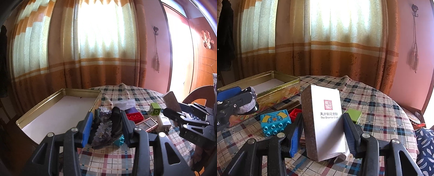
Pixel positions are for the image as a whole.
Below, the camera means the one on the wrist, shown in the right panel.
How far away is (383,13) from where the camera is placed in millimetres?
450

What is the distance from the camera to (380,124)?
20.8 cm

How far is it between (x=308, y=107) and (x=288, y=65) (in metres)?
0.815

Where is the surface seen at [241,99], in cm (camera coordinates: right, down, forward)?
(-12.3, 1.6, 11.7)

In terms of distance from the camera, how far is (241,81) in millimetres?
313

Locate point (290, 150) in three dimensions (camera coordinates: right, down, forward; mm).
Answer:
(-25, 46, 64)

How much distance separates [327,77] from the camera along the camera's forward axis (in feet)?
1.658

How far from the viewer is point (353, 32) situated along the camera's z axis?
23.53 inches

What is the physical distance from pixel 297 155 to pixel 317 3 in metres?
0.889

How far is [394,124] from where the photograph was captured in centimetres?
19.7

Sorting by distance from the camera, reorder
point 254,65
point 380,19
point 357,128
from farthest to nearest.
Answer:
point 254,65, point 380,19, point 357,128

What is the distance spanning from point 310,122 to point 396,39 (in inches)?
26.43

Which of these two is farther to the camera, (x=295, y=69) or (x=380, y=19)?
(x=295, y=69)

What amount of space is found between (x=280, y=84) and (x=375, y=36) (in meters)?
0.631

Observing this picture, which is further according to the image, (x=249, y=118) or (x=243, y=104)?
(x=249, y=118)

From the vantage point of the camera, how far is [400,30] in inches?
18.11

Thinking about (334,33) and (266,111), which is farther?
(334,33)

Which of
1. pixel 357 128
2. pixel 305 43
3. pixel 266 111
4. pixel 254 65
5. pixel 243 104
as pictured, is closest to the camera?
pixel 357 128

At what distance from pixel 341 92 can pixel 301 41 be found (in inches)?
24.33

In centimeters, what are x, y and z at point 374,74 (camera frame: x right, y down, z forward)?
(33.1, -8.8, 64.0)

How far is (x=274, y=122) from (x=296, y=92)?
0.173 m

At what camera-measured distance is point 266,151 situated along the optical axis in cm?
6.0

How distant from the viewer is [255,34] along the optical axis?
0.894m
